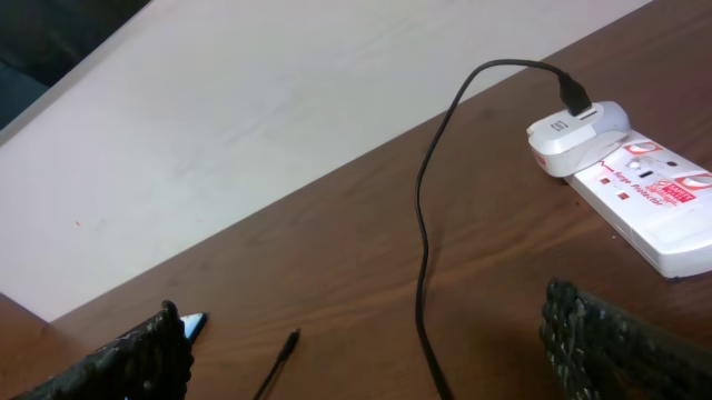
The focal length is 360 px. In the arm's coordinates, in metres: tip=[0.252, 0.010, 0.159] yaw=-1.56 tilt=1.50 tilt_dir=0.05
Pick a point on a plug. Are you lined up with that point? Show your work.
Plug: at (577, 133)
Spot straight below the gripper: below the picture
Offset right in the picture ≈ 0.144 m
Offset up in the picture ≈ 0.203 m
Picture right, in the arm's axes = (cos(yaw), sin(yaw)) = (cos(-1.56), sin(-1.56)) = (0.011, -1.000)
Picture up, in the arm's axes = (-sin(yaw), cos(yaw)) = (1.000, 0.011)
Move = offset right × picture right + offset up × picture up = 0.144 × (0.011, -1.000) + 0.203 × (1.000, 0.011) = (0.205, -0.142) m
New position = tip + move = (0.252, 0.010) + (0.205, -0.142) = (0.457, -0.132) m
Length of the move = √(0.205² + (-0.142)²) = 0.249 m
Lined up (within 0.02 m)? 0.249 ≥ 0.02, so no
